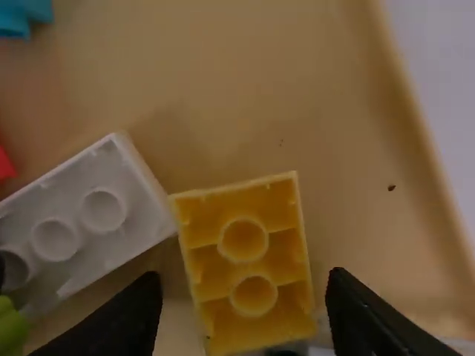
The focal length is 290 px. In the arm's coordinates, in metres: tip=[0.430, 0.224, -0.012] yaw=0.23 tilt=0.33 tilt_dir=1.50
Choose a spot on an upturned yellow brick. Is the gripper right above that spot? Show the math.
Upturned yellow brick: at (246, 259)
Spot straight below the gripper: (245, 285)
Error right in the picture ~ -0.002 m
Error up in the picture ~ 0.015 m
Picture right, in the arm's axes = (cos(yaw), sin(yaw)) = (cos(0.23), sin(0.23)) = (0.974, 0.228)
Picture up, in the arm's axes = (-sin(yaw), cos(yaw)) = (-0.228, 0.974)
Move = error right * picture right + error up * picture up = -0.002 * (0.974, 0.228) + 0.015 * (-0.228, 0.974) = (-0.005, 0.014) m
Target = tip + move = (0.430, 0.224) + (-0.005, 0.014) = (0.425, 0.238) m
Length of the move = sqrt((-0.005)**2 + 0.014**2) = 0.015 m
Lined up (within 0.02 m)? 0.015 < 0.02, so yes
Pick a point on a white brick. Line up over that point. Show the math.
White brick: at (90, 215)
Spot straight below the gripper: (245, 285)
Error right in the picture ~ -0.045 m
Error up in the picture ~ 0.027 m
Picture right, in the arm's axes = (cos(yaw), sin(yaw)) = (cos(0.23), sin(0.23)) = (0.974, 0.228)
Picture up, in the arm's axes = (-sin(yaw), cos(yaw)) = (-0.228, 0.974)
Move = error right * picture right + error up * picture up = -0.045 * (0.974, 0.228) + 0.027 * (-0.228, 0.974) = (-0.050, 0.016) m
Target = tip + move = (0.430, 0.224) + (-0.050, 0.016) = (0.380, 0.240) m
Length of the move = sqrt((-0.050)**2 + 0.016**2) = 0.052 m
Lined up to begin with (within 0.02 m)? 0.052 >= 0.02, so no
